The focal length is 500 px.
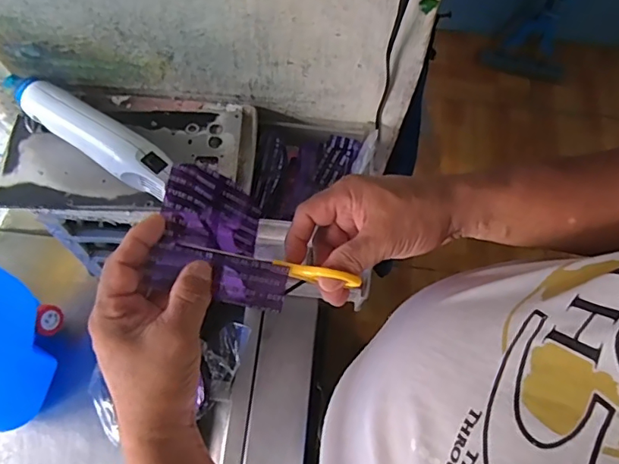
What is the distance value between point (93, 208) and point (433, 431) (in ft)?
1.239

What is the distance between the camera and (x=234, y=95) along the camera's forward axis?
21.46 inches

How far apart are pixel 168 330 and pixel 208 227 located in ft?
0.320

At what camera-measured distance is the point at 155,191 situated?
48.2cm

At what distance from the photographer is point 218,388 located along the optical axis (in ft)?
2.180

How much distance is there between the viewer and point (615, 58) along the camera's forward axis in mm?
1579

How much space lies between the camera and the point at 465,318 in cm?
31.5

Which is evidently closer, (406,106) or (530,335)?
(530,335)

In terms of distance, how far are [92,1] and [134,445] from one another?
0.371 metres

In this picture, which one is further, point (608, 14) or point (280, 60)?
point (608, 14)

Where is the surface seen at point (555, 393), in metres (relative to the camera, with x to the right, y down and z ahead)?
(0.115, 0.076, 0.234)

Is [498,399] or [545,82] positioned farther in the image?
[545,82]

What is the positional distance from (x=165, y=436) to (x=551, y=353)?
8.74 inches

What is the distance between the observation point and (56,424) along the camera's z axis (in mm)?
647

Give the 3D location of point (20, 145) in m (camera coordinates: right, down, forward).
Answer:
(-0.300, -0.090, 0.521)

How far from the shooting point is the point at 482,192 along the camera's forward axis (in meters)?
0.345

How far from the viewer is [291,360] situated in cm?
69.2

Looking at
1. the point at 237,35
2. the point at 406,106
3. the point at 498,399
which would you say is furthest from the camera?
the point at 406,106

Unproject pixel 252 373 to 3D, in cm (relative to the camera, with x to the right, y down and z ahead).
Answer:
(-7.6, 18.9, 66.8)

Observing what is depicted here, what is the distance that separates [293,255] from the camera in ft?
1.196

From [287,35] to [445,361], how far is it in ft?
1.057

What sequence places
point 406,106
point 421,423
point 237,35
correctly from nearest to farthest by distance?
point 421,423
point 237,35
point 406,106

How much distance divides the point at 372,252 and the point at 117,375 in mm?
180
